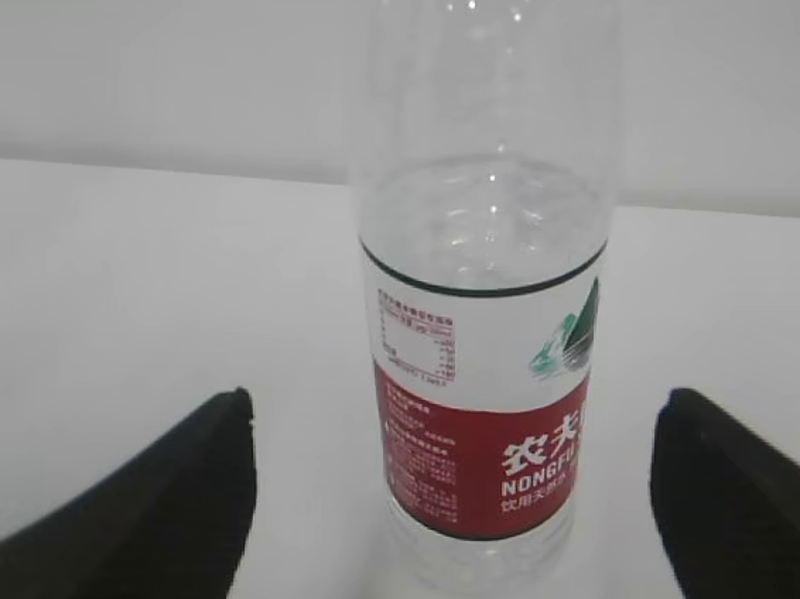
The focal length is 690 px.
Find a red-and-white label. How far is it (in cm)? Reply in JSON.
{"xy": [482, 376], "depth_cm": 16.2}
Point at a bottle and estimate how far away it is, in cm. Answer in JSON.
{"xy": [485, 112], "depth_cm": 41.5}
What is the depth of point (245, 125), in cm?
44.4
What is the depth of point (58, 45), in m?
0.43
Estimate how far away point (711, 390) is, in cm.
29.7
